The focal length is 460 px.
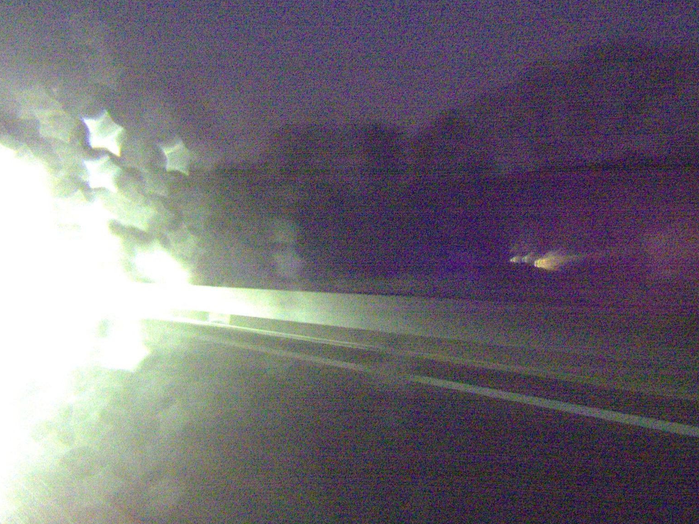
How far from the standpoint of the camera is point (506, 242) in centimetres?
3298

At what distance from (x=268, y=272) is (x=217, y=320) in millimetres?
37547

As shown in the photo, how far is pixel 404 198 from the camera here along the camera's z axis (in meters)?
50.5

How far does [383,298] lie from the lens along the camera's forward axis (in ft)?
25.8

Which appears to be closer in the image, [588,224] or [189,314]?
[189,314]

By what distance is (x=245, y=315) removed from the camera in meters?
9.95

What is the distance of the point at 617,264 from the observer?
94.1 ft

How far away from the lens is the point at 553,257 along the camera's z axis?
3067 cm

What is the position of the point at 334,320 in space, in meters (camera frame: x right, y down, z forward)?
(-0.29, 1.04, 8.38)

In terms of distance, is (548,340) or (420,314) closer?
(548,340)

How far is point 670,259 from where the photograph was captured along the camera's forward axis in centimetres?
2768

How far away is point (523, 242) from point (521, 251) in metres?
0.84

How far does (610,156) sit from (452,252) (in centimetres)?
1532

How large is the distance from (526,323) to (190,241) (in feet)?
197

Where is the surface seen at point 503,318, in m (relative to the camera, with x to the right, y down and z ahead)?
(2.13, 0.76, 6.57)

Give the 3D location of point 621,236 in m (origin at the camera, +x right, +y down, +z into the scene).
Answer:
(17.23, -1.56, 30.53)

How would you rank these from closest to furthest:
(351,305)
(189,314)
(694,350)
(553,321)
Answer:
1. (694,350)
2. (553,321)
3. (351,305)
4. (189,314)

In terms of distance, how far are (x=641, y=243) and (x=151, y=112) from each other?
111 feet

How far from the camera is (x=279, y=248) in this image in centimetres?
4837

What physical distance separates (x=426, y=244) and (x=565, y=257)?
32.8ft

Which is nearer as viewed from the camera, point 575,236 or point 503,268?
point 575,236

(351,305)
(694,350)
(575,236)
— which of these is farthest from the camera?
(575,236)

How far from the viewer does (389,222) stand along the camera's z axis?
138 ft
